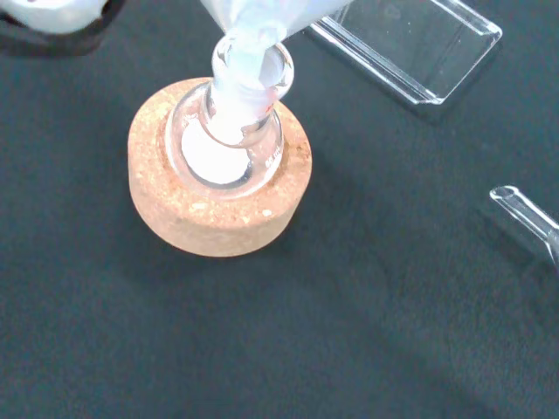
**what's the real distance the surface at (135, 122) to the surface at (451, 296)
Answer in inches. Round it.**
around 6 in

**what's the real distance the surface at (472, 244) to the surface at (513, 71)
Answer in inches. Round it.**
around 6 in

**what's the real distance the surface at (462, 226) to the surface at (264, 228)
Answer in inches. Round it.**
around 4 in

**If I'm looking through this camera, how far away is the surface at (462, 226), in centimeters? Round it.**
around 28 cm

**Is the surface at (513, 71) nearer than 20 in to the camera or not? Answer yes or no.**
yes

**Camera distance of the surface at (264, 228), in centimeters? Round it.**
around 22 cm

